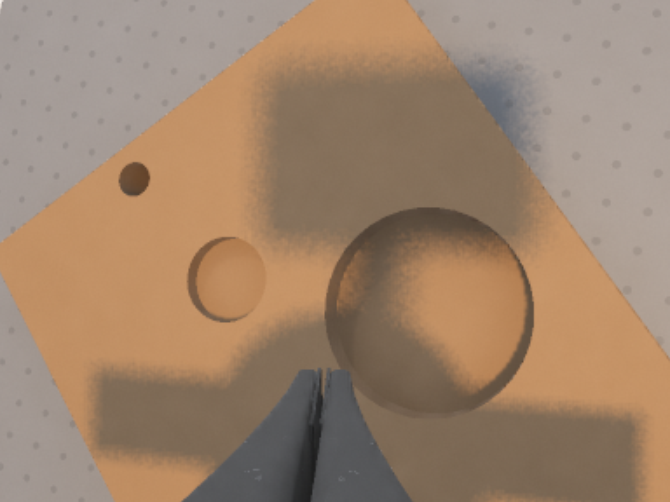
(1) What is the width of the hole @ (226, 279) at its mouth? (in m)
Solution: 0.02 metres
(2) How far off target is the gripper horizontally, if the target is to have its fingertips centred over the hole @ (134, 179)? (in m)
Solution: 0.09 metres
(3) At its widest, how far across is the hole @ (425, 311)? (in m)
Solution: 0.05 metres
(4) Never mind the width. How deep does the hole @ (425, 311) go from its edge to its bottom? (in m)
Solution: 0.01 metres
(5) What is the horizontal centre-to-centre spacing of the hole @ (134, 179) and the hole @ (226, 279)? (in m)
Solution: 0.04 metres
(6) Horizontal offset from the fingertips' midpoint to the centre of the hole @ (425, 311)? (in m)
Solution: 0.02 metres
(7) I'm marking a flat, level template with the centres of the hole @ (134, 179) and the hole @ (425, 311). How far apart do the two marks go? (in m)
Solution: 0.09 metres
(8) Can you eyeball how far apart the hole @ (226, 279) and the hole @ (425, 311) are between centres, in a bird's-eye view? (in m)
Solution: 0.05 metres
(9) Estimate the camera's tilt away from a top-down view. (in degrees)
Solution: 18°
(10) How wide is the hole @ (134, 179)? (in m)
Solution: 0.01 metres
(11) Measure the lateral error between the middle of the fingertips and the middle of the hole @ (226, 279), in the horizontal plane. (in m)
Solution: 0.05 metres
